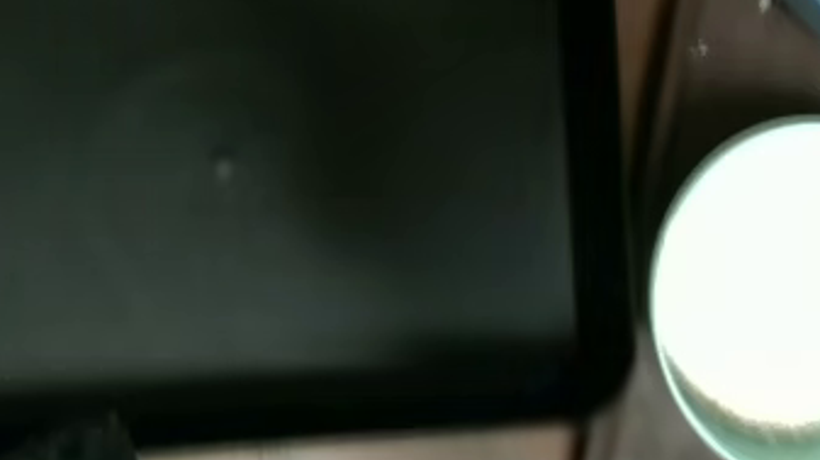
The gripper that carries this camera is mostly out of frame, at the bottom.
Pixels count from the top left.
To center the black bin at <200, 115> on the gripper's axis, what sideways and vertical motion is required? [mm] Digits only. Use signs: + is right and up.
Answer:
[-105, -35]
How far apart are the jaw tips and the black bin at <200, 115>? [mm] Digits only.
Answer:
220
